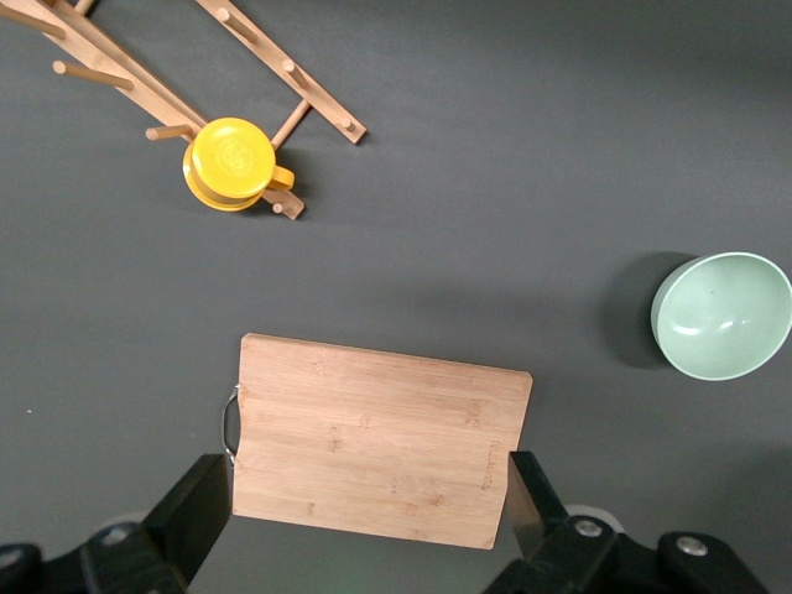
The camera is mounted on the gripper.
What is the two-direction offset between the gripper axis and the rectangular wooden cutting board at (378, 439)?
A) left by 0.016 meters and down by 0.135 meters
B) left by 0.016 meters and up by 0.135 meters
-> A
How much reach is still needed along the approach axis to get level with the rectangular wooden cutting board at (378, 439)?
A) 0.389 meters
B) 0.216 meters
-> A
